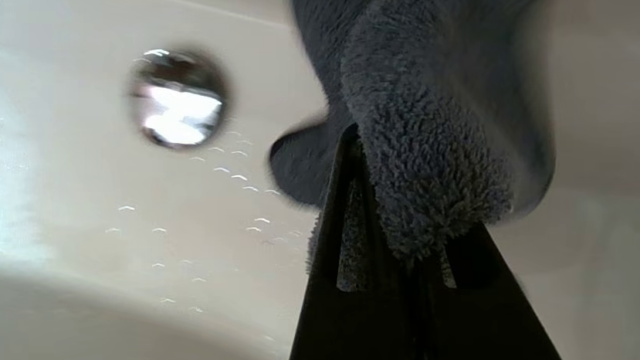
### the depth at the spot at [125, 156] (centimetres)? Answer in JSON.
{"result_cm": 37.8}

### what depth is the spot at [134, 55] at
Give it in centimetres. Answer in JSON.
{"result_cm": 35.6}

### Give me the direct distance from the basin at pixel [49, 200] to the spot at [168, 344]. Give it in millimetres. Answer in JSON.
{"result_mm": 144}

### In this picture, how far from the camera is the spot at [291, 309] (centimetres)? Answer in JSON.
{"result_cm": 35.2}

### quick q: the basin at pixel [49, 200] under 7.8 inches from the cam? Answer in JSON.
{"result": false}

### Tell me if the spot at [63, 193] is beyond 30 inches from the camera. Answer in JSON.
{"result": false}

